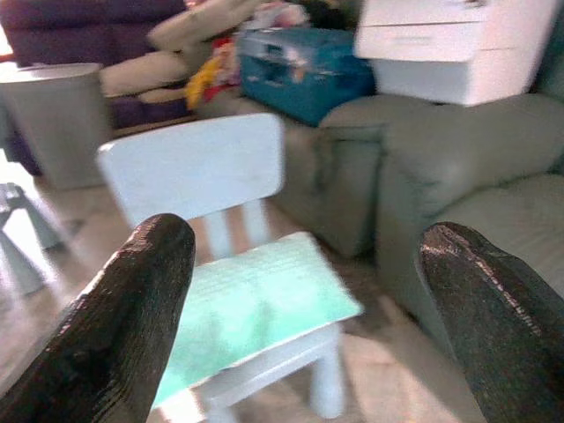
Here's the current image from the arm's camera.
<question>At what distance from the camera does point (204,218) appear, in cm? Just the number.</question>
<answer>70</answer>
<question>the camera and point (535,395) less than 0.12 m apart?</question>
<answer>Yep</answer>
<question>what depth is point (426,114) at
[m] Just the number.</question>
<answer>0.82</answer>
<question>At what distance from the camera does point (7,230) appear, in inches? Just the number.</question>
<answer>39</answer>
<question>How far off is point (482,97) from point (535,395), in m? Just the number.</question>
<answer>0.95</answer>
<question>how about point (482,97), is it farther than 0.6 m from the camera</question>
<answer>Yep</answer>
